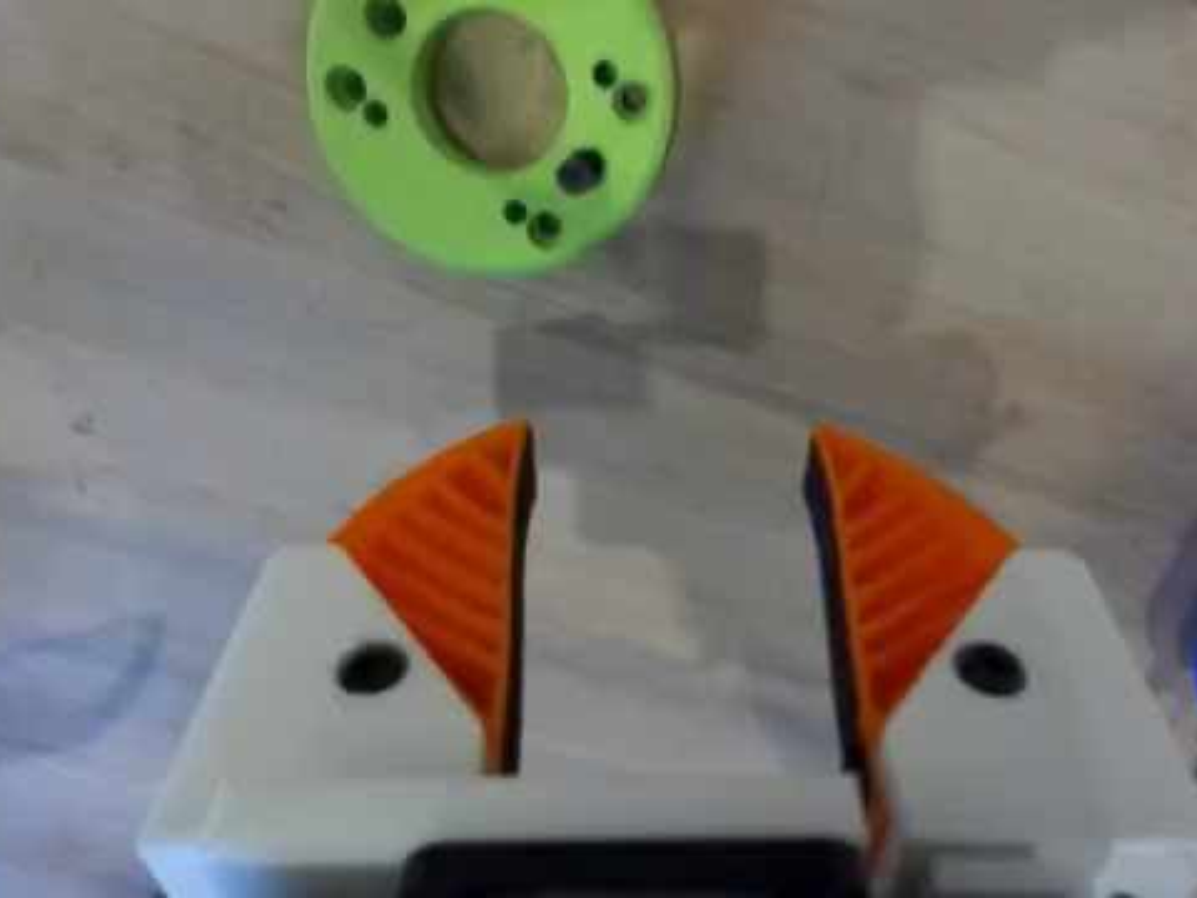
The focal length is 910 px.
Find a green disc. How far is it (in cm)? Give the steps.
Location: (487, 220)
Endpoints: (317, 135), (669, 135)
Span in pixels = 669 - 317 = 352 px
True span ≈ 8.7 cm
Depth = focal length * true span / span in pixels = 910 * 8.7 / 352 = 22.5 cm
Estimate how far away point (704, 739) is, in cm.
32.2
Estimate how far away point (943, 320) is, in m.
0.26
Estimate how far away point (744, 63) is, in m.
0.24
